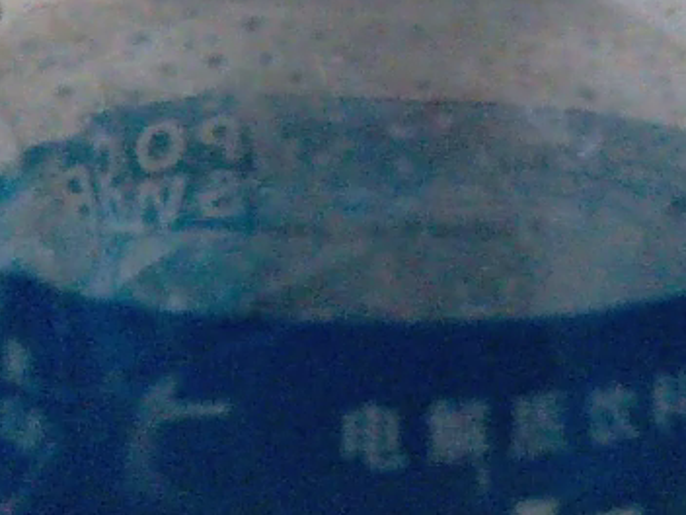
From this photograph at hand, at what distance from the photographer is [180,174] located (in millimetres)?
73

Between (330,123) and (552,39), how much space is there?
2.4 cm

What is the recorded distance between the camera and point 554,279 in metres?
0.072

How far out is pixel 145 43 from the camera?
0.263 feet

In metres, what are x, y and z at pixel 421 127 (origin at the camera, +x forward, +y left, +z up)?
(0.074, -0.008, 0.013)

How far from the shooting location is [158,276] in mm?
69

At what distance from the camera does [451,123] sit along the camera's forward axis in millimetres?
74

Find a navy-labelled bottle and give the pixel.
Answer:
[334,500]

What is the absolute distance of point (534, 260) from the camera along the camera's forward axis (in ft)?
0.235

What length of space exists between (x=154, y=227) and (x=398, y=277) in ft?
0.076

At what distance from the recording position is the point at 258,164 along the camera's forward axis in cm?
7.3

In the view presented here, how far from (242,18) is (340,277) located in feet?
0.098

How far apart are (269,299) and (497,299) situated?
0.068 ft

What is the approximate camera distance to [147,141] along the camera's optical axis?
75 mm

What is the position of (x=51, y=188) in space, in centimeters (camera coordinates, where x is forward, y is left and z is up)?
(7.6, 2.9, 0.7)
